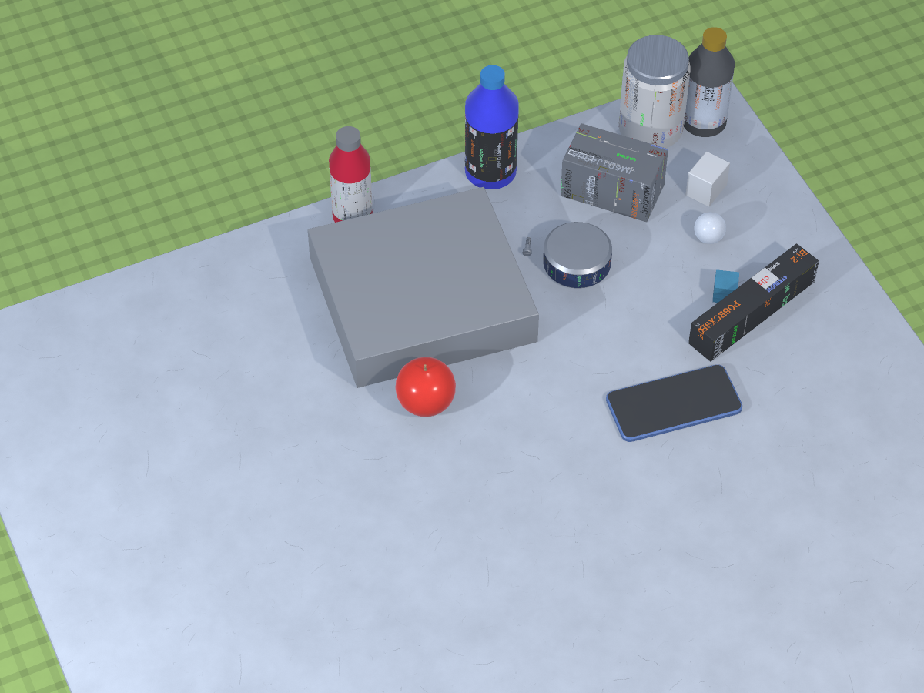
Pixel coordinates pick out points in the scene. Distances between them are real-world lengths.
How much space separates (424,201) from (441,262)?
101mm

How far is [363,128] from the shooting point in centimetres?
386.3

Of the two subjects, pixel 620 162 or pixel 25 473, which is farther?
pixel 620 162

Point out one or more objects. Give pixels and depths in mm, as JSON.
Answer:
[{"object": "bottle", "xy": [709, 85], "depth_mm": 2871}]

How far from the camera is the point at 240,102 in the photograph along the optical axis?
3899 mm

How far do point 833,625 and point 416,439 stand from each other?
53.0 cm

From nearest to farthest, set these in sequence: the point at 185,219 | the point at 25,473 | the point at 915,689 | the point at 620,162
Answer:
1. the point at 915,689
2. the point at 25,473
3. the point at 620,162
4. the point at 185,219

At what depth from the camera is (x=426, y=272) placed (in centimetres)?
273.7

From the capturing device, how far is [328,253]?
275.5cm

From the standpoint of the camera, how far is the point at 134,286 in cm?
279.5

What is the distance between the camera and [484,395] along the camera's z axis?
2.696m

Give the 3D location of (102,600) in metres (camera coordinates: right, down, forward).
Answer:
(-0.403, 0.284, 2.524)

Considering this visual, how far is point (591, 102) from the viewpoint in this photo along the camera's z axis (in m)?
3.903

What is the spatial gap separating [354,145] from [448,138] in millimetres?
1116

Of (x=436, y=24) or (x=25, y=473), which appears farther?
(x=436, y=24)

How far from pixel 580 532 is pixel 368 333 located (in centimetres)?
35.2

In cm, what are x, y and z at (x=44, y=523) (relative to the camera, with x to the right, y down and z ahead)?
(-47.9, 20.3, 258.5)

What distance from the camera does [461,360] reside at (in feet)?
8.939
